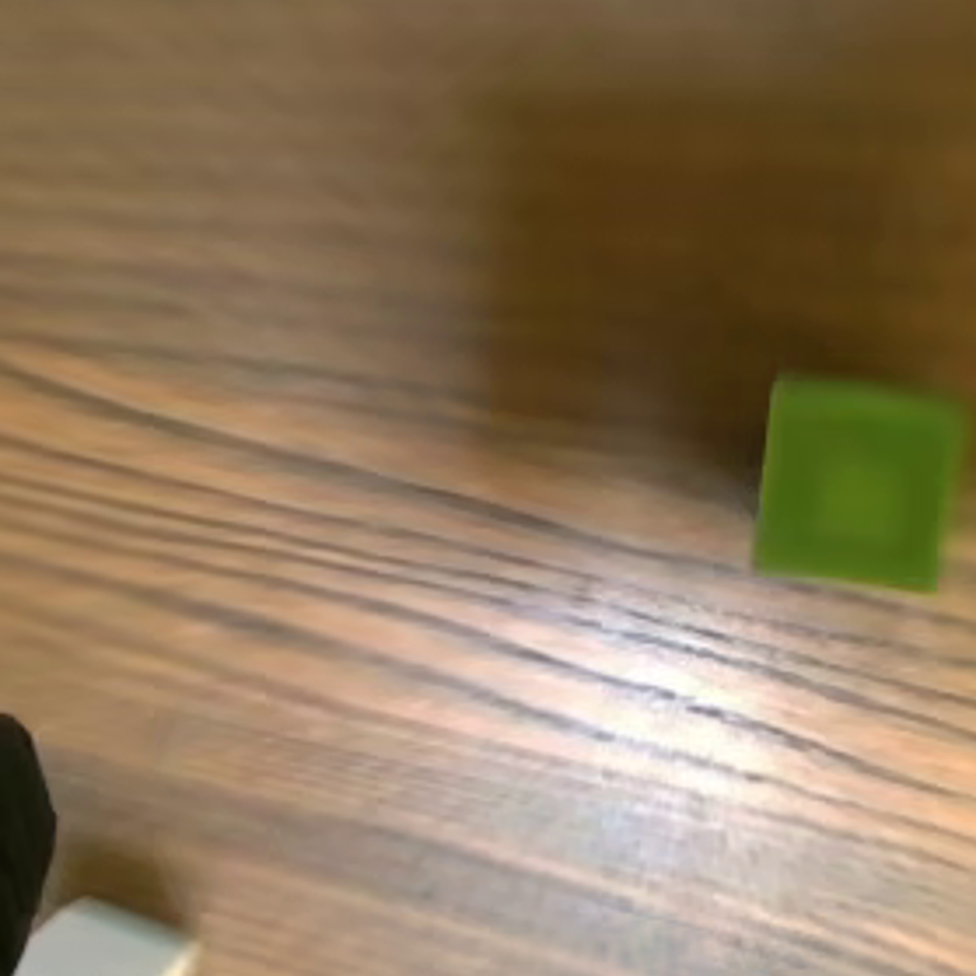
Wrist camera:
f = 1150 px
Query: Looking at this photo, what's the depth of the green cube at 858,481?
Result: 16.0 cm
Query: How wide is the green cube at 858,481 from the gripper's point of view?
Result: 2.6 cm
